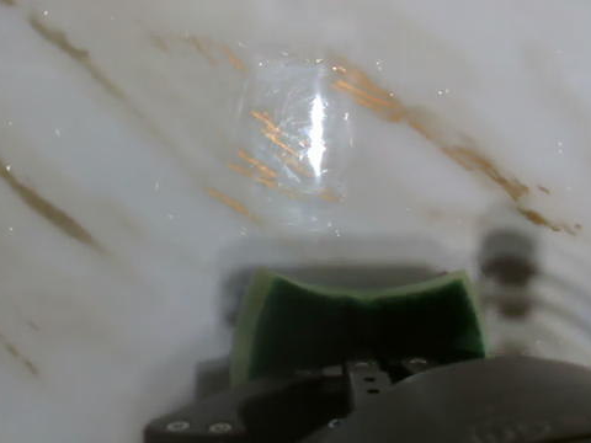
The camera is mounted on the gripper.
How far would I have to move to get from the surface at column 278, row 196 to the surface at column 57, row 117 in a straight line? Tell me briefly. Roughly 4.1 inches in a straight line.
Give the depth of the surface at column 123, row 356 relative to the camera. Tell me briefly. It's roughly 9.7 inches from the lens.
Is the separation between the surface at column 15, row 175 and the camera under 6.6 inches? no
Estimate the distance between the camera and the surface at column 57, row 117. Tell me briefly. 9.6 inches or so.
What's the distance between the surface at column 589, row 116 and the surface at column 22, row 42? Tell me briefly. I'd say 9.9 inches.
